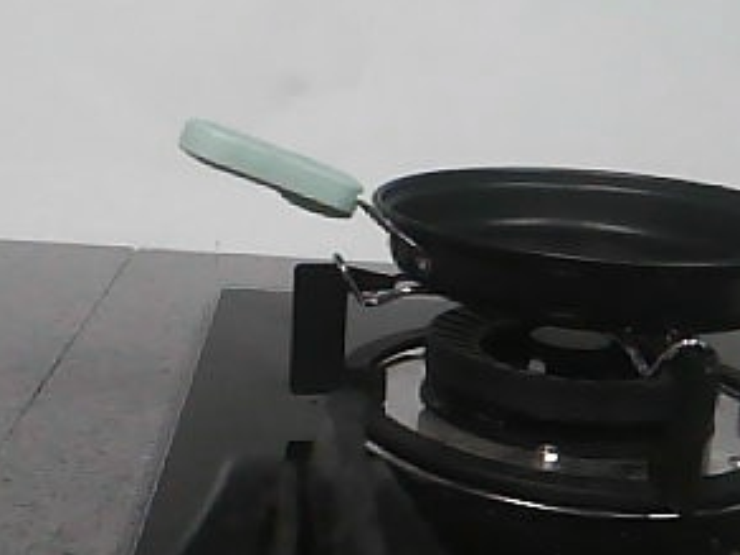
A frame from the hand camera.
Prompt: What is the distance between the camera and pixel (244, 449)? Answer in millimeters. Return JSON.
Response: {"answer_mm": 447}

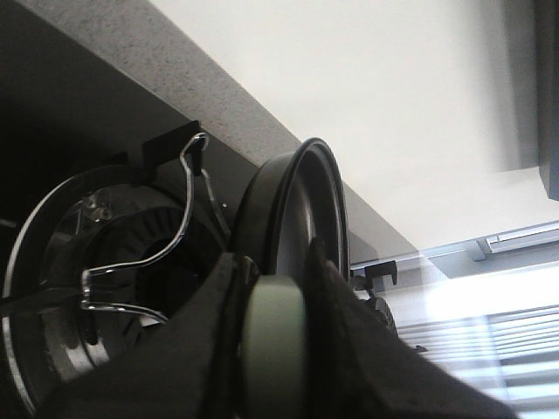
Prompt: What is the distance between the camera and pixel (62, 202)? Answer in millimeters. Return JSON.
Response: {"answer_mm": 235}

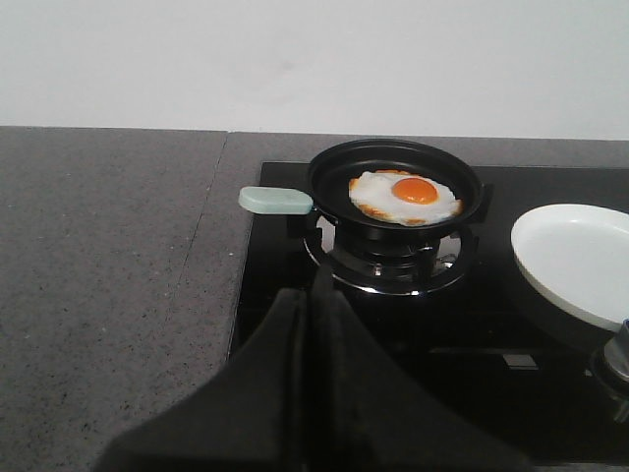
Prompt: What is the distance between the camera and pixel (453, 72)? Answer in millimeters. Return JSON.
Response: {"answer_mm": 695}

